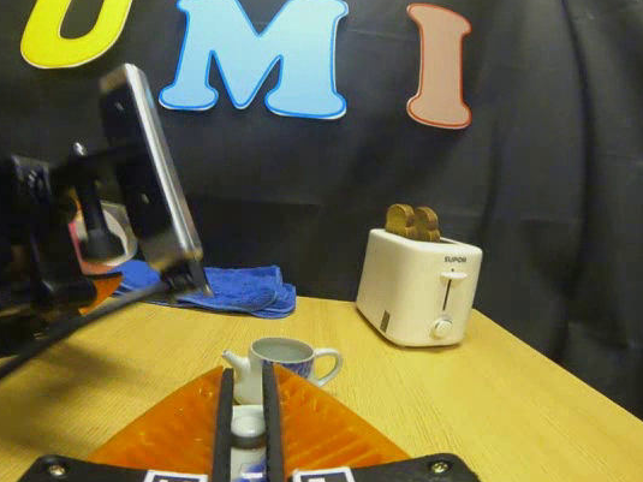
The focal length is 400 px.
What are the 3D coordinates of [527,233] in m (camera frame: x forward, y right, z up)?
(0.726, 0.434, 0.006)

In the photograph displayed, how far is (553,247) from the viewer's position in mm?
694

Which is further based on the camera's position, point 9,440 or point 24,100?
point 24,100

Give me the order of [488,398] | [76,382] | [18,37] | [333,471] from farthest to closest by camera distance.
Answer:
[18,37] > [488,398] > [76,382] > [333,471]

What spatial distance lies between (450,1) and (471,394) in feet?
2.77

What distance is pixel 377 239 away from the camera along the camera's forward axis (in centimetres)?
63.1

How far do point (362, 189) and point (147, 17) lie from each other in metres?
0.58

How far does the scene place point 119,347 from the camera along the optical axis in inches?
15.01

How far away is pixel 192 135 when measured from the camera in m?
0.64

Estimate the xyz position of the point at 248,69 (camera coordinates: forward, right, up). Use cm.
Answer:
(63.2, -12.4, 35.7)

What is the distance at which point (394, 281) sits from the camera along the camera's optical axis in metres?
0.53

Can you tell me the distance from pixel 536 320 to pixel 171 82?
2.957ft

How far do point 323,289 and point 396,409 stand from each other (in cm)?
40.0

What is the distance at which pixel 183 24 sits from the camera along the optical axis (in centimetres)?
60.2

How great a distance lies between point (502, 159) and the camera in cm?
74.1

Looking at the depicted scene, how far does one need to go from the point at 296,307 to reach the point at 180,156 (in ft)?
1.21

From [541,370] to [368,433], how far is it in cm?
47.3

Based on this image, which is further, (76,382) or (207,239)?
(207,239)

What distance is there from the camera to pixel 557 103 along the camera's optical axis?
2.242ft

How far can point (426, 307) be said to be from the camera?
1.642ft

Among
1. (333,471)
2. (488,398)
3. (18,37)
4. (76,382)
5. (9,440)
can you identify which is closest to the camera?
(333,471)

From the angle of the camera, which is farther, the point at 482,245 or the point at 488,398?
the point at 482,245

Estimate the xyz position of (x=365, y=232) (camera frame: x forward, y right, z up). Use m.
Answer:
(0.723, 0.085, 0.017)
